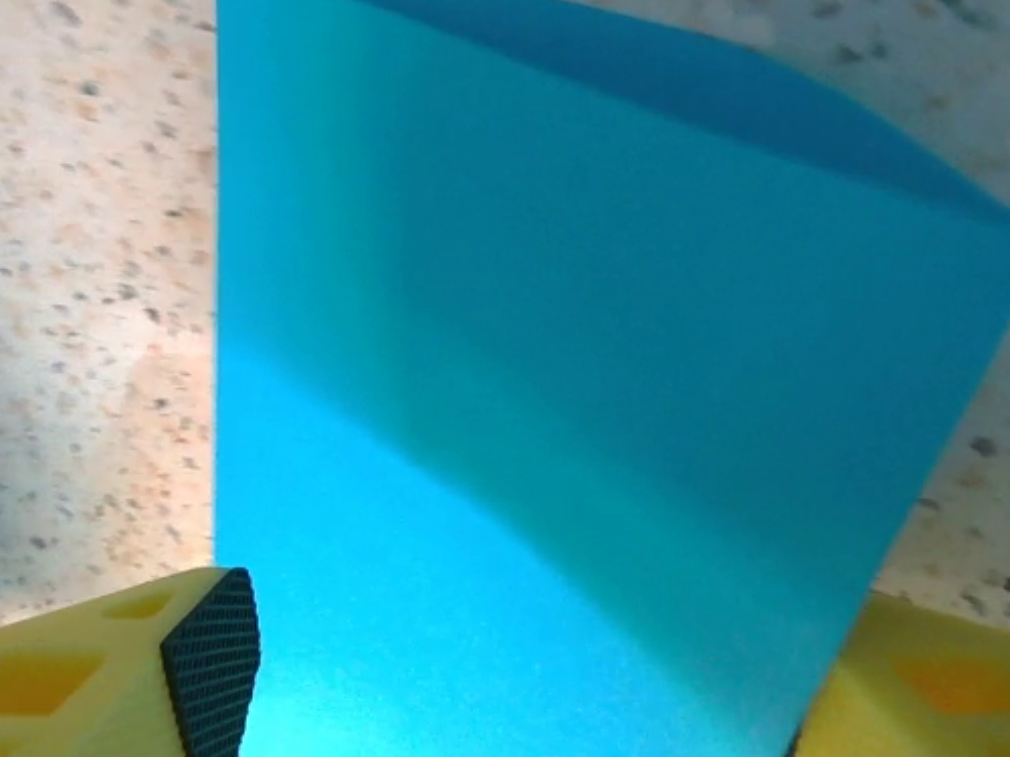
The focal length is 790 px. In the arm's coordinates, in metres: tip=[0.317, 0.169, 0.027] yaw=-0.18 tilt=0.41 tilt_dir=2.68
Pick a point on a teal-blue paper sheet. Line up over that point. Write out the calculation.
Teal-blue paper sheet: pixel (613, 330)
Spot straight below the gripper: (539, 516)
Error right in the picture ≈ 0.011 m
Error up in the picture ≈ 0.034 m
Picture right, in the arm's axes = (cos(yaw), sin(yaw)) = (cos(-0.18), sin(-0.18)) = (0.984, -0.179)
Picture up, in the arm's axes = (-sin(yaw), cos(yaw)) = (0.179, 0.984)
Move = error right × picture right + error up × picture up = 0.011 × (0.984, -0.179) + 0.034 × (0.179, 0.984) = (0.017, 0.031) m
Goal = tip + move = (0.317, 0.169) + (0.017, 0.031) = (0.334, 0.200) m
Distance to move = √(0.017² + 0.031²) = 0.035 m
Lined up before moving (within 0.02 m)? 0.035 ≥ 0.02, so no
